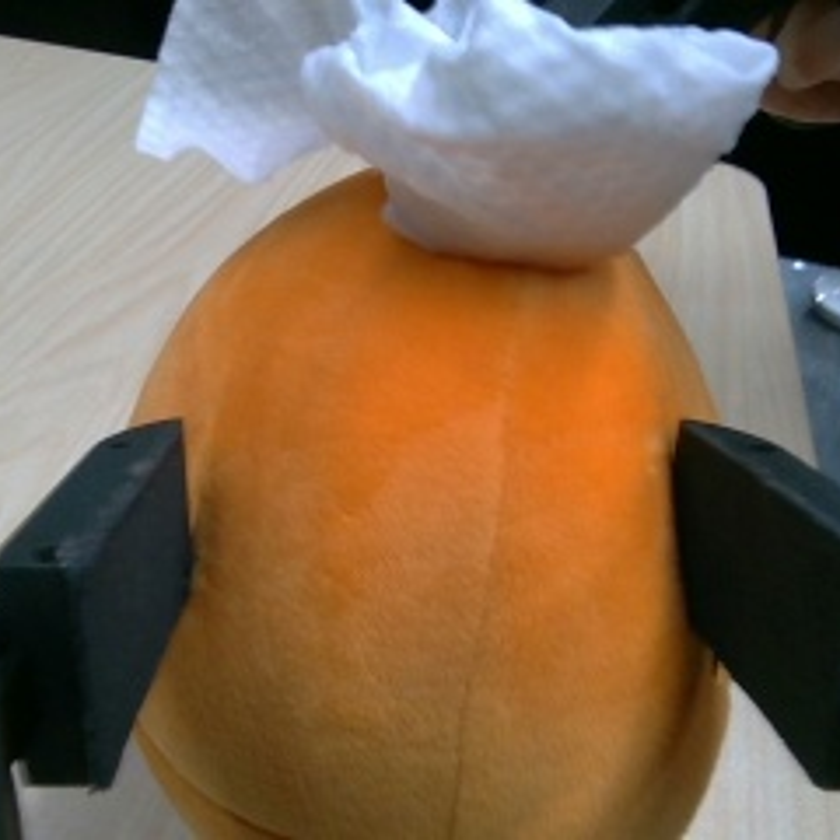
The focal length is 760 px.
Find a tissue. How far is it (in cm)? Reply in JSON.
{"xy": [544, 131], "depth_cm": 9.0}
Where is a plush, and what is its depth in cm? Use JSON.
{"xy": [439, 673], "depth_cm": 7.7}
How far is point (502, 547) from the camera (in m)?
0.08
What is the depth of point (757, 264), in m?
0.34
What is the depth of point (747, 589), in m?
0.08
